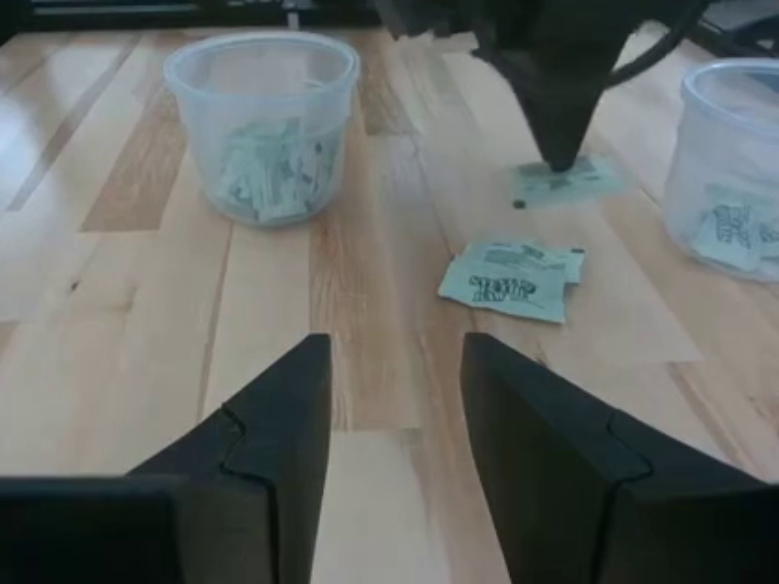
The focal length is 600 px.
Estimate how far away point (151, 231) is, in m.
0.352
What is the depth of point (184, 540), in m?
0.036
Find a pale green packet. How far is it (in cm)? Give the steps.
Position in the image: (514, 292)
Edge pixels: (445, 277), (562, 296)
Apparent size = √((562 - 445)² + (296 - 277)²) = 119 px
True size ≈ 5.9 cm
Depth = focal length · true size / apparent size = 600 · 5.9 / 119 = 29.7 cm
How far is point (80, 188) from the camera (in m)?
0.392
